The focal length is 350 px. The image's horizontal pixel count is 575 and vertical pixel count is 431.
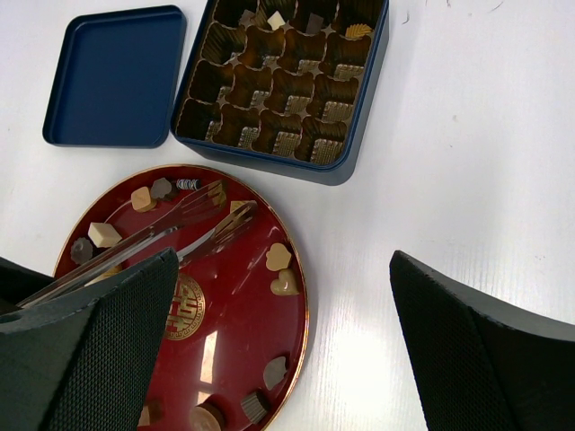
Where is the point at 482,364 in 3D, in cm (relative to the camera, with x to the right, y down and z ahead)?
(4.4, 3.4, 7.9)

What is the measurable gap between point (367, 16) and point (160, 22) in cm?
27.3

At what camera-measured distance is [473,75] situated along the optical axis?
337mm

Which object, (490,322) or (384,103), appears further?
(384,103)

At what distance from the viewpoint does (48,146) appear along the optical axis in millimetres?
469

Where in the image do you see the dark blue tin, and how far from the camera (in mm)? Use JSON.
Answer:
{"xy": [269, 156], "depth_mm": 321}

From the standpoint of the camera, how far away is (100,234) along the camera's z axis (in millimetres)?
386

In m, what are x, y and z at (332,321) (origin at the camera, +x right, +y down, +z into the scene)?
(0.042, 0.101, 0.334)

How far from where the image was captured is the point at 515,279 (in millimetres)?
299

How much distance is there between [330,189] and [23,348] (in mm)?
310

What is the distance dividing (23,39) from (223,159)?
40.6 centimetres

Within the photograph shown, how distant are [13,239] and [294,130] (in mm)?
397

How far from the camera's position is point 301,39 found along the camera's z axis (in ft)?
1.161

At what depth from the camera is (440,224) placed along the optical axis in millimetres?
323

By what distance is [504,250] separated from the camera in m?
0.305

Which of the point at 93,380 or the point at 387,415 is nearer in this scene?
the point at 93,380

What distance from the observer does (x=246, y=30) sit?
1.167 ft

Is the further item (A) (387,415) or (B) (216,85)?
(B) (216,85)
